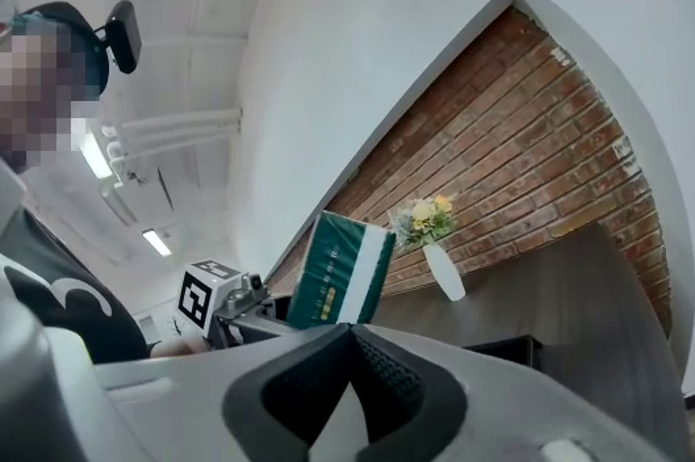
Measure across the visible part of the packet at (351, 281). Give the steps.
Physical span ≈ 6.9 cm
Edge pixels: (303, 267), (381, 290)
Apparent span = √((381 − 303)² + (290 − 267)²) = 81 px
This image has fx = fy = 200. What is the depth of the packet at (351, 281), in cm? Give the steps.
Depth = focal length × physical span ÷ apparent span = 200 × 6.9 ÷ 81 = 17.0 cm
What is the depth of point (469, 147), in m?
0.59
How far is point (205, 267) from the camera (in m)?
0.21
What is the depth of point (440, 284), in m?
0.61
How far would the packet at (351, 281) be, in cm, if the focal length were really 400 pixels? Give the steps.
Depth = focal length × physical span ÷ apparent span = 400 × 6.9 ÷ 81 = 34.1 cm
